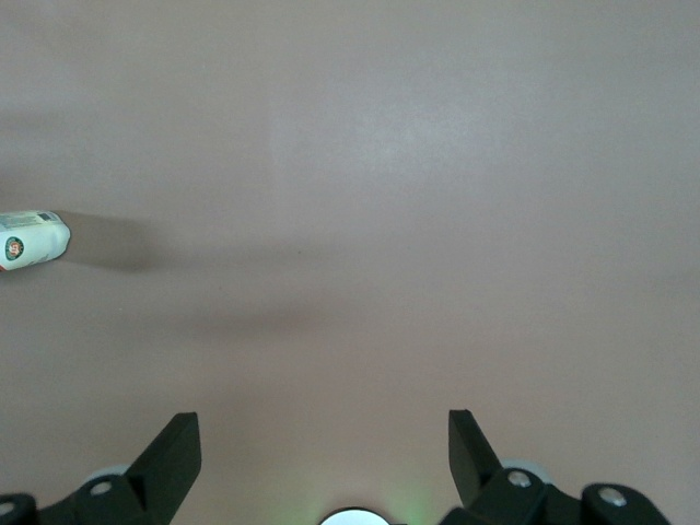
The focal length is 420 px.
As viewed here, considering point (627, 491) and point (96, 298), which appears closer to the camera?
point (627, 491)

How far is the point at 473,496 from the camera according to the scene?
120 mm

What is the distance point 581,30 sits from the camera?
586 mm

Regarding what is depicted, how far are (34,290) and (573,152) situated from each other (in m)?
0.838

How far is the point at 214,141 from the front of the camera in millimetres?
605

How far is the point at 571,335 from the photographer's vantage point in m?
0.675

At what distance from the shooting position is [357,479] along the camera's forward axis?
0.719 m

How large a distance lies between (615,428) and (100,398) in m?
0.855

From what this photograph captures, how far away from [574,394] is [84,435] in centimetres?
81.2

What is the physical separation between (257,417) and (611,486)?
661mm

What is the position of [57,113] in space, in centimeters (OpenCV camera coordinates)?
(-41.7, -21.3, 59.2)

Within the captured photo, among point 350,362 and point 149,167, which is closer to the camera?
point 149,167

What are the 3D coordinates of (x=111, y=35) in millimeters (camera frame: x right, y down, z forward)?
(-331, -314, 575)

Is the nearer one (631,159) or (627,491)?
(627,491)

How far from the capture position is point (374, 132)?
1.994 ft

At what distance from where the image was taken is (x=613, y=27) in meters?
0.586

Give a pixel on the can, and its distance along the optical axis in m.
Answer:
(33,242), 0.533 m

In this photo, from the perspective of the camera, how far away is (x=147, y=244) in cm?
63.2
